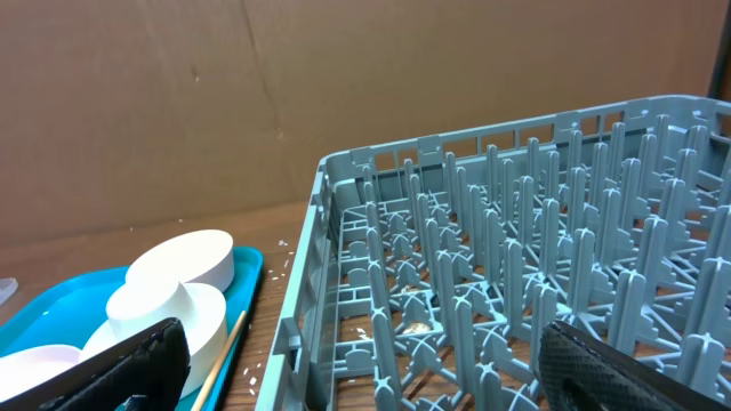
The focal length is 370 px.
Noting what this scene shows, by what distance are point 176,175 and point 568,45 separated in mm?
646

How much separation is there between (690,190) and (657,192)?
1.24 inches

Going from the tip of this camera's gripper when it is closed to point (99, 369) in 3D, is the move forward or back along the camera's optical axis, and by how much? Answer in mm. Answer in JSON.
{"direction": "back", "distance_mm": 29}

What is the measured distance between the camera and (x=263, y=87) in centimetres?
56.1

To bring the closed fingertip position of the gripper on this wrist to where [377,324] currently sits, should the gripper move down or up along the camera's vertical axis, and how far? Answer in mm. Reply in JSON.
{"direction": "down", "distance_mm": 44}

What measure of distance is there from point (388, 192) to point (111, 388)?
46.6 cm

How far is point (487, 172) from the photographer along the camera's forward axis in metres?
0.478

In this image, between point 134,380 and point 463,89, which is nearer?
point 134,380

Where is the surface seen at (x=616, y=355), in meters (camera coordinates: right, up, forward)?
(0.050, -0.030, 0.072)

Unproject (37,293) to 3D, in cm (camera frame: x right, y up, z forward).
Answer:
(-45.8, -12.7, 51.7)

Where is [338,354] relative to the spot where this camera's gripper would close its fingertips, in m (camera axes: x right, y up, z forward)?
(-0.019, -0.090, 0.211)

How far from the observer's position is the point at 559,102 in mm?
564

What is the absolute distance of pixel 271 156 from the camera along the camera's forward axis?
0.610 m

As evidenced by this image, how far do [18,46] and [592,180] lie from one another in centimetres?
80.9

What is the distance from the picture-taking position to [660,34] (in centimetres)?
52.1

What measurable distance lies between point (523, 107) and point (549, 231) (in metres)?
0.304

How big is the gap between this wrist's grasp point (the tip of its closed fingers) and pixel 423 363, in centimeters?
22.4

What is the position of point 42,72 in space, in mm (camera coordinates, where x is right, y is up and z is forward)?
(-484, 200, 557)

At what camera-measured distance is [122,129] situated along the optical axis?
1.950 ft

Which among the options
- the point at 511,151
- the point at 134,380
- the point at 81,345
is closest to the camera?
the point at 134,380

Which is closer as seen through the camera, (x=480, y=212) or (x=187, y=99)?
(x=480, y=212)

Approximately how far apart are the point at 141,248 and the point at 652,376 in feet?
2.188

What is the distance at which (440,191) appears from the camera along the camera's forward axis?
1.687ft

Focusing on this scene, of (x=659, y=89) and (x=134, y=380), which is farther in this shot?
(x=659, y=89)

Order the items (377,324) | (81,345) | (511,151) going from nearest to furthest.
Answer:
(377,324) → (81,345) → (511,151)

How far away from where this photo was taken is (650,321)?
279 millimetres

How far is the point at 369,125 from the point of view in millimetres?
585
